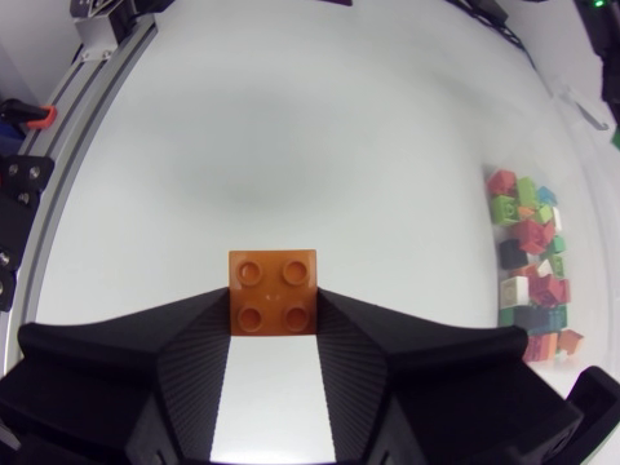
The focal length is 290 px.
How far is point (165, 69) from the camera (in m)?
0.336
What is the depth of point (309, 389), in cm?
21.3
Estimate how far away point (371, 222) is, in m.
0.275
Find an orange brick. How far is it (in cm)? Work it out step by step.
Location: (273, 277)
Endpoints: (273, 251), (273, 335)
Size in the image = 335 - 251 = 84 px
True size ≈ 3.0 cm
Depth = focal length * true size / size in the image = 290 * 3.0 / 84 = 10.4 cm
